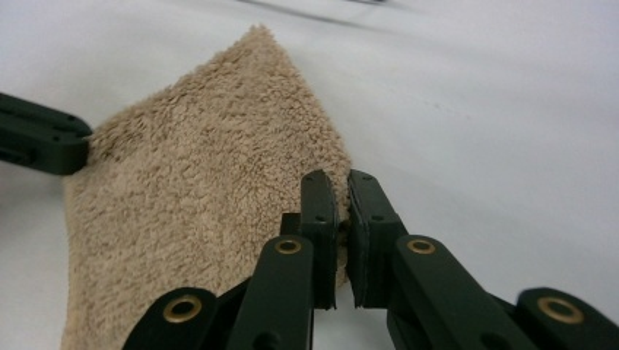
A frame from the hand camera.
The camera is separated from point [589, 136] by 0.127 meters.
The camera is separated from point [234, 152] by 0.133 meters.
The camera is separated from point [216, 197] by 0.121 meters.
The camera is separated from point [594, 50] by 0.146 meters.
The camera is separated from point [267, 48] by 0.166 meters.
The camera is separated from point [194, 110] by 0.161 meters.
